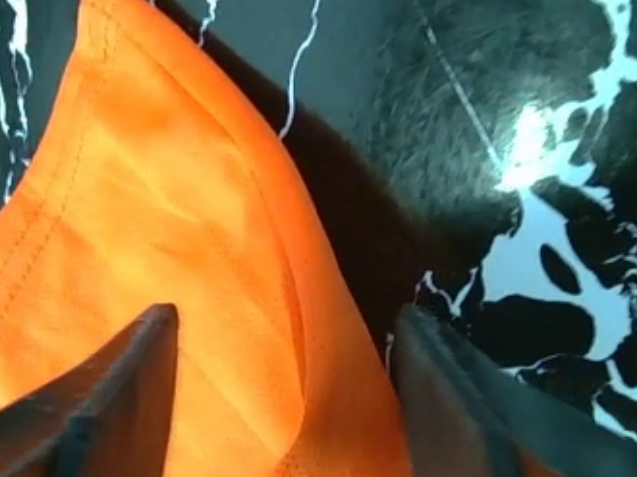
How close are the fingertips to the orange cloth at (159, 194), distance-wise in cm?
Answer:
5.0
